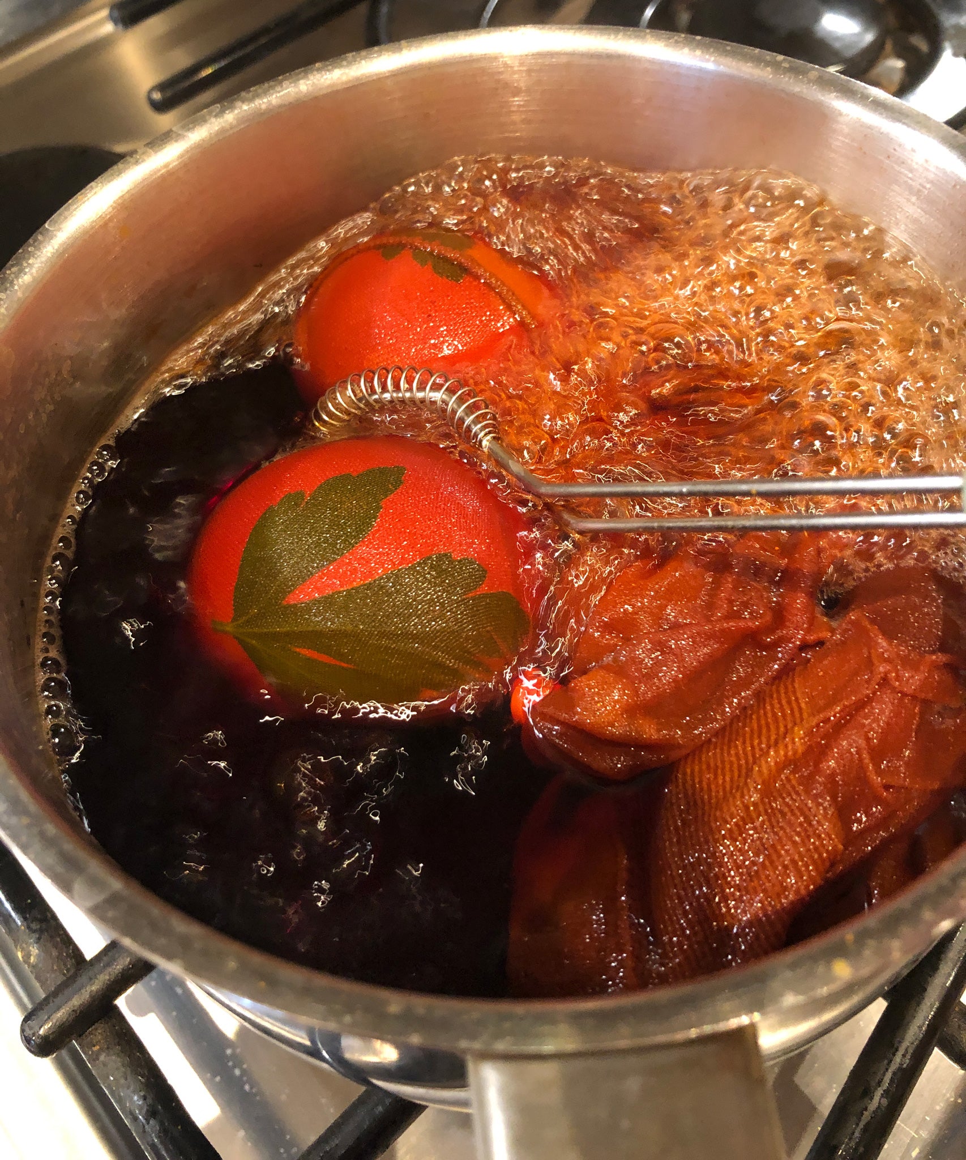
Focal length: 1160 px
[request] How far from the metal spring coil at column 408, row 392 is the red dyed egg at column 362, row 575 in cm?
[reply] Around 3.6 cm.
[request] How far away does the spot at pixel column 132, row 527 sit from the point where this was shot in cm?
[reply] Around 19.7 cm.
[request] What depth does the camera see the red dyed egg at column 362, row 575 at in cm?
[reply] Around 16.7 cm.
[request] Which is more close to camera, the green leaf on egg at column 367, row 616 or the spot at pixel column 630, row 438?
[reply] The green leaf on egg at column 367, row 616.
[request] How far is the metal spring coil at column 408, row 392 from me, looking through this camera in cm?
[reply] Around 18.6 cm.
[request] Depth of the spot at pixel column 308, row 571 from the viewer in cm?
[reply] Around 16.7 cm.
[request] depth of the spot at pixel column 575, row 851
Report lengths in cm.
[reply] Around 16.8 cm.
